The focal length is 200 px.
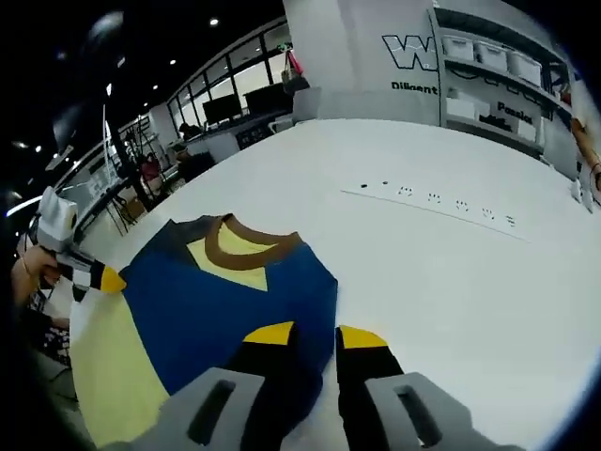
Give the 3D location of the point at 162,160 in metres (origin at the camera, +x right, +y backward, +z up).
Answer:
(-3.503, -3.444, 1.775)

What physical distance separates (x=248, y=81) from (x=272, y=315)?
428.3 centimetres

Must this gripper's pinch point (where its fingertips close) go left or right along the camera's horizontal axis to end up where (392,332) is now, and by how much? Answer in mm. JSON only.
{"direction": "right", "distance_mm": 47}

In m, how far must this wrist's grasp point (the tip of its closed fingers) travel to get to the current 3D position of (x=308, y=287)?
0.037

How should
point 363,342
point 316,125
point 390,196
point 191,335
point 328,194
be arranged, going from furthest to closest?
1. point 316,125
2. point 328,194
3. point 390,196
4. point 191,335
5. point 363,342

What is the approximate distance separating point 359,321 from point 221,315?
0.114 metres

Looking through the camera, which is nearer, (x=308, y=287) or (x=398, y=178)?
(x=308, y=287)

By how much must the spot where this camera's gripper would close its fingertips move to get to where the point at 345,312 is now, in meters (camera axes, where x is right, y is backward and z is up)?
(0.014, -0.013, -0.003)

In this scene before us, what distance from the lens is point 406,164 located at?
31.8cm

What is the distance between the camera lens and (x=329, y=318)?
13.5cm

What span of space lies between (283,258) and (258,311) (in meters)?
0.058

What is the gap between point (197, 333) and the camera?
5.31 inches

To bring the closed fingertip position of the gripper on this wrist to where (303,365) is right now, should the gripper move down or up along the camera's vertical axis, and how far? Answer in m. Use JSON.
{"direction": "down", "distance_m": 0.027}

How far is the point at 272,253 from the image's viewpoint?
7.70 inches

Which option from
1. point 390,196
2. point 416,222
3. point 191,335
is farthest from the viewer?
point 390,196

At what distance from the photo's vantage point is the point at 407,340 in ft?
0.372

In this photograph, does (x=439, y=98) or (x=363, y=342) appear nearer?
(x=363, y=342)

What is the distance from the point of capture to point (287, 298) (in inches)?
6.08

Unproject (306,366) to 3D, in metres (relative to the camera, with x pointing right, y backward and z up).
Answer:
(-0.003, -0.105, -0.083)

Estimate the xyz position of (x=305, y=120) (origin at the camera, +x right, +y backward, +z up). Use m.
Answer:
(-0.063, -1.817, 1.195)

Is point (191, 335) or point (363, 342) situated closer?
point (363, 342)

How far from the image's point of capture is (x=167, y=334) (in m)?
0.133

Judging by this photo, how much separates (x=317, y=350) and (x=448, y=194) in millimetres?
262

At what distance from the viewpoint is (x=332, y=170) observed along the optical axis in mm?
336

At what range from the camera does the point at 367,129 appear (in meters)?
0.563

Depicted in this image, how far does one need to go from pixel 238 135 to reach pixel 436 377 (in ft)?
7.065

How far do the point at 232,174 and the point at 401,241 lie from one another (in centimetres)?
39.9
